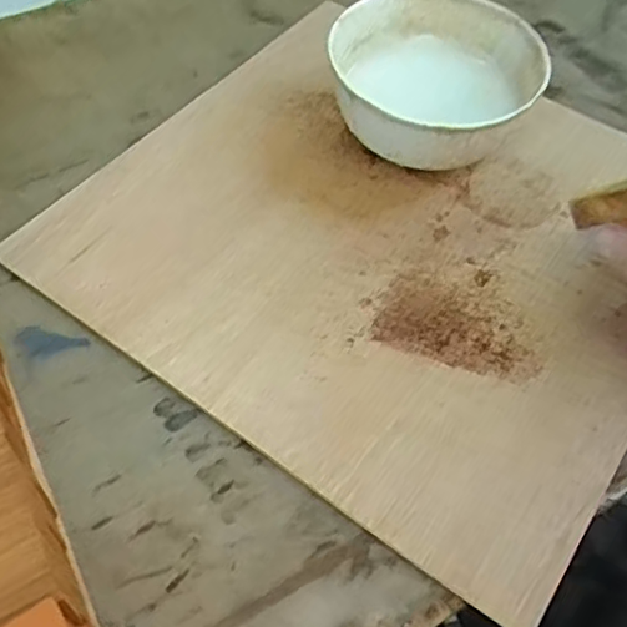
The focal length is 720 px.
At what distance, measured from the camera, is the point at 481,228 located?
527 mm

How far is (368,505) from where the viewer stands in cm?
40.3

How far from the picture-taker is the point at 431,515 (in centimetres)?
40.0

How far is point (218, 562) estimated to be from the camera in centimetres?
38.4

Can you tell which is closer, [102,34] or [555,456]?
[555,456]

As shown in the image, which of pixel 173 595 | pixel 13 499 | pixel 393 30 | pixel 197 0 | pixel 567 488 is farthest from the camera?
pixel 197 0

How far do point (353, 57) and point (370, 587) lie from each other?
15.15 inches

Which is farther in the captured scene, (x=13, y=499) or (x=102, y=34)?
(x=102, y=34)

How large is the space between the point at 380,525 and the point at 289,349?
0.123 metres

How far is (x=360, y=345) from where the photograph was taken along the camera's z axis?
465mm

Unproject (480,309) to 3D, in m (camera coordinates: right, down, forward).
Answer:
(0.112, -0.003, 0.486)

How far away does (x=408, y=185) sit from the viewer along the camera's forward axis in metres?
0.535

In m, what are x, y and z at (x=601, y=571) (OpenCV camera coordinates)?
(0.203, 0.182, 0.517)

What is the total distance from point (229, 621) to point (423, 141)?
328mm

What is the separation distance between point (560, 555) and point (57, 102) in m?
0.488

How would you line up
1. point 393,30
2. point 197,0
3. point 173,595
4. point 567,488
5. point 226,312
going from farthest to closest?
point 197,0 → point 393,30 → point 226,312 → point 567,488 → point 173,595

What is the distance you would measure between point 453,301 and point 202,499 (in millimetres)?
209

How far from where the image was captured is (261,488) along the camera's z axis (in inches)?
16.06

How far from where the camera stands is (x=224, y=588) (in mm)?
377

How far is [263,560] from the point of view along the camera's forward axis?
38.7 centimetres

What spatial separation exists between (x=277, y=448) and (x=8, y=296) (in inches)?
8.16

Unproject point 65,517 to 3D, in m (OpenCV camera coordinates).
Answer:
(-0.136, 0.112, 0.395)

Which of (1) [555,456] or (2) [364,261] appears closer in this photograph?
(1) [555,456]
